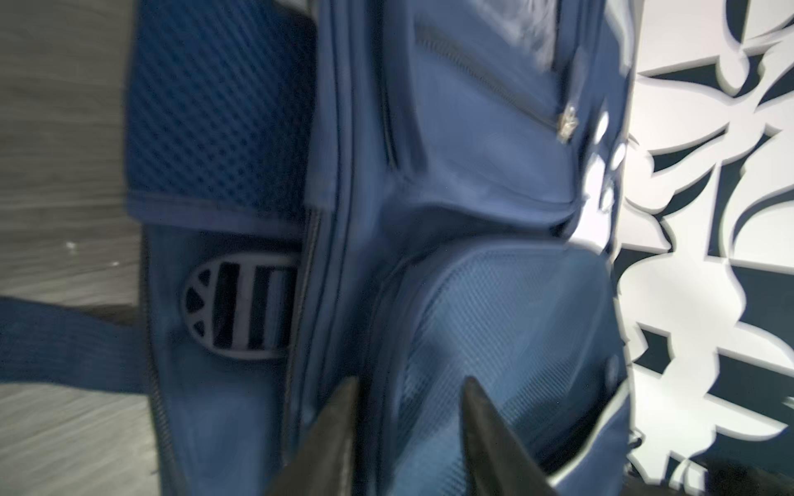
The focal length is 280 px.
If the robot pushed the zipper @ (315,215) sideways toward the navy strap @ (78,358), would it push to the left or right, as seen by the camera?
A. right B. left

B

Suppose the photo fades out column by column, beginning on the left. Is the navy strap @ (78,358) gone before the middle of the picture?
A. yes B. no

A

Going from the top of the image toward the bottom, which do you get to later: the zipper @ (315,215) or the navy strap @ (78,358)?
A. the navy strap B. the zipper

A

